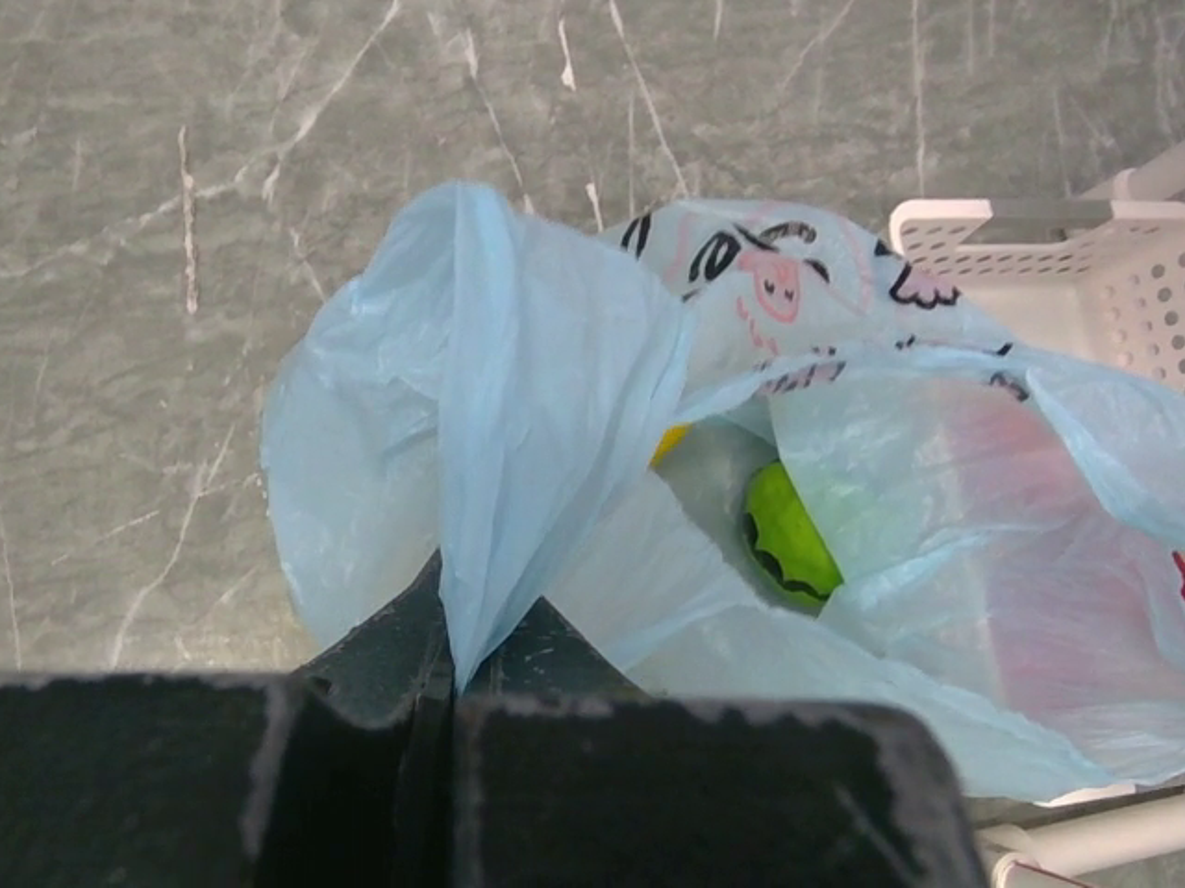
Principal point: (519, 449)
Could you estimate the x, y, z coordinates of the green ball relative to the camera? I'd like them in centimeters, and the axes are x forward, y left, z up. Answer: (38.7, -12.9, -4.7)
